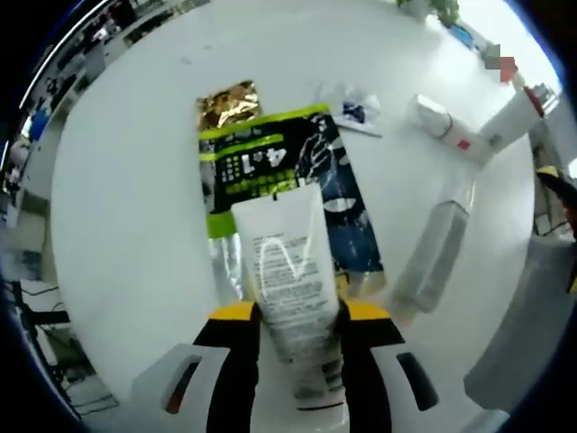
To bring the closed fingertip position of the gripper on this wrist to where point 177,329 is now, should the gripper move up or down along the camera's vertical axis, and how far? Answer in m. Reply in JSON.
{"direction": "down", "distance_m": 0.046}

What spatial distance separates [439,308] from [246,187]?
0.195 meters

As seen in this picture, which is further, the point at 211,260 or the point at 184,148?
the point at 184,148

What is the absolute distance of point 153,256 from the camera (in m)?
0.133

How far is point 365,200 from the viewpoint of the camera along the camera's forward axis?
139 millimetres

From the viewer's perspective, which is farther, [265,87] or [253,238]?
[265,87]

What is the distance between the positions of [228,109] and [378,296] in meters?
0.209

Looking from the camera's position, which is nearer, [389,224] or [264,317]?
[264,317]

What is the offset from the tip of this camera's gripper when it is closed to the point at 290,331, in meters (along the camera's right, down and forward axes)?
(0.001, 0.017, -0.027)

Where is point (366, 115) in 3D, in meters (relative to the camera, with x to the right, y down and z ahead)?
(0.070, -0.096, 0.156)

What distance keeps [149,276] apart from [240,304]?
0.334 ft

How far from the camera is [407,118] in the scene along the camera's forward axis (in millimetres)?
157

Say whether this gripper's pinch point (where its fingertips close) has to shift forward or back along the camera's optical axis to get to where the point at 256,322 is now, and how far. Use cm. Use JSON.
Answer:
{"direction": "back", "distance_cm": 3.8}

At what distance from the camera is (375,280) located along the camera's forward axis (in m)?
0.125

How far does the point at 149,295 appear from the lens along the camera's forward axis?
0.125 m

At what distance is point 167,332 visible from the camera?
0.387ft

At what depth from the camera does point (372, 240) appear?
0.423 feet

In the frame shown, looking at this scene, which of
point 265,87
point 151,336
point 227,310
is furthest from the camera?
point 265,87

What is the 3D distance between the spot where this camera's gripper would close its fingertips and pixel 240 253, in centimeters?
4.2

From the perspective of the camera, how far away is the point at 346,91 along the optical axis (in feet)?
0.537

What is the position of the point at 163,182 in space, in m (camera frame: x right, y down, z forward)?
(-0.120, -0.030, 0.147)

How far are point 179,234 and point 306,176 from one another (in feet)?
0.367

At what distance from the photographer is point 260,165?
5.61 inches

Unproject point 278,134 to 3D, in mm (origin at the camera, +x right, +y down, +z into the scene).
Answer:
(-12, -67, 149)

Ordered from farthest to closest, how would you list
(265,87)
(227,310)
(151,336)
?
1. (265,87)
2. (151,336)
3. (227,310)

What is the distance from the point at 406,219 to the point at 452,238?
0.043 metres

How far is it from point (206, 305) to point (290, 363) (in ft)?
0.248
